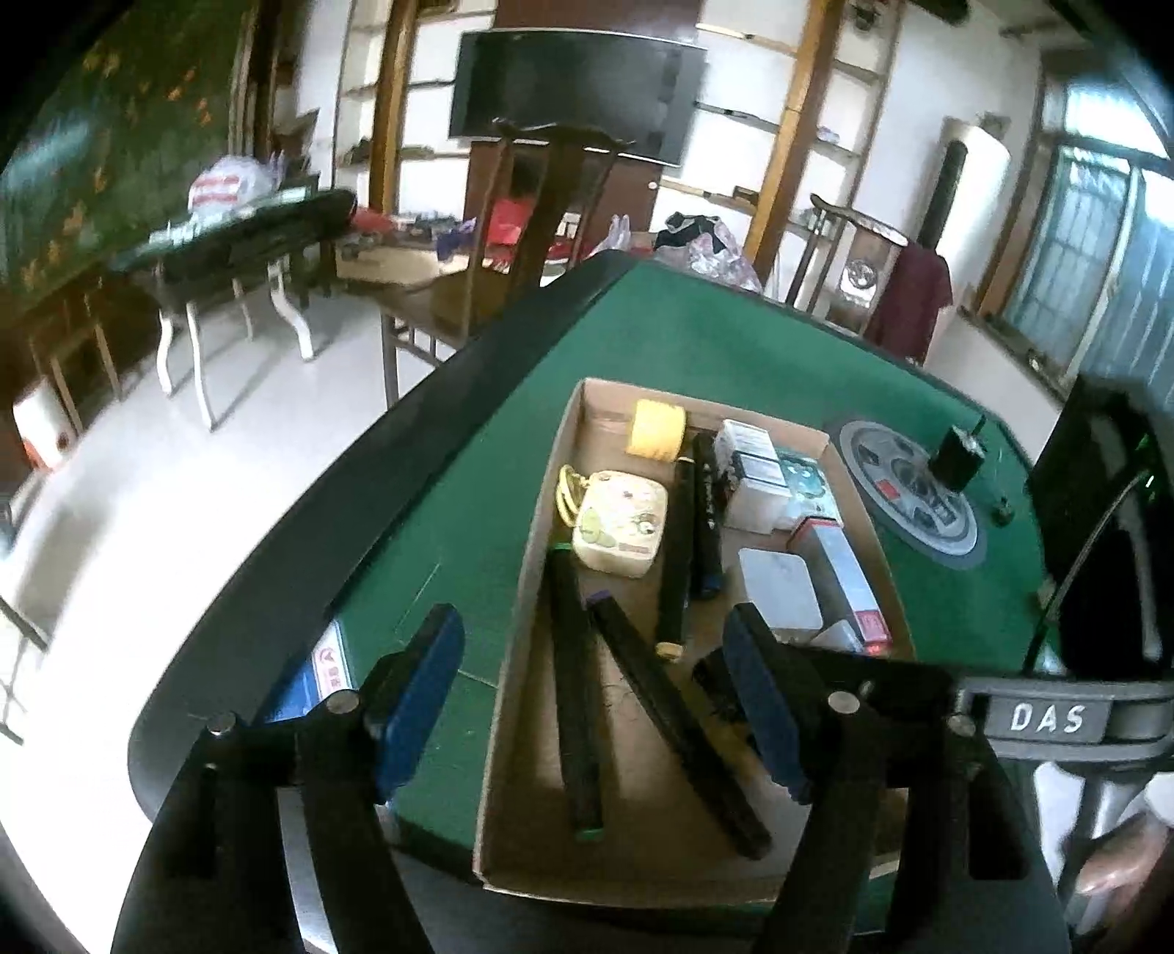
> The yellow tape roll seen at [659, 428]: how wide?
Roughly 3.5 cm.
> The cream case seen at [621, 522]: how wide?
Roughly 4.6 cm.
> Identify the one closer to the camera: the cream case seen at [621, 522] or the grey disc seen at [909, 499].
The cream case.
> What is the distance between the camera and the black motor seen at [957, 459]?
Roughly 36.0 cm.
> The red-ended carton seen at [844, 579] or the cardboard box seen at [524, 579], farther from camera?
The red-ended carton.
